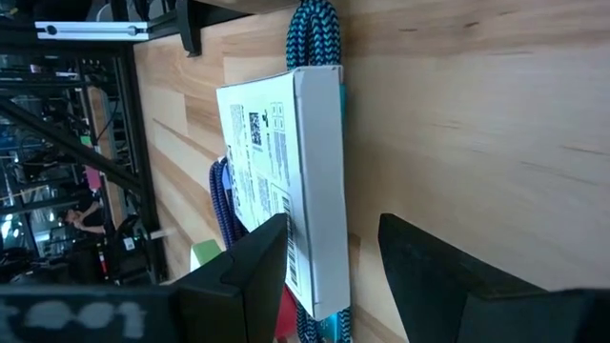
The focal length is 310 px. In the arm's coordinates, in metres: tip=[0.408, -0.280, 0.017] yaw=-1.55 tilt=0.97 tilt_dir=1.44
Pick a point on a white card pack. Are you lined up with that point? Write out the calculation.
White card pack: pixel (285, 181)
Spot straight below the gripper: (335, 228)
Gap right in the image ≈ -0.011 m
Gap up in the image ≈ 0.017 m
Image right, in the arm's axes = (cos(yaw), sin(yaw)) = (cos(-1.55), sin(-1.55)) = (0.021, -1.000)
Image up, in the arm's axes = (-sin(yaw), cos(yaw)) = (1.000, 0.021)
Move = gap right × image right + gap up × image up = -0.011 × (0.021, -1.000) + 0.017 × (1.000, 0.021) = (0.017, 0.011) m
New position = tip + move = (0.408, -0.280) + (0.017, 0.011) = (0.425, -0.269) m
Distance to move = √(0.017² + 0.011²) = 0.02025 m
Lined up (within 0.02 m)? 0.02025 ≥ 0.02, so no
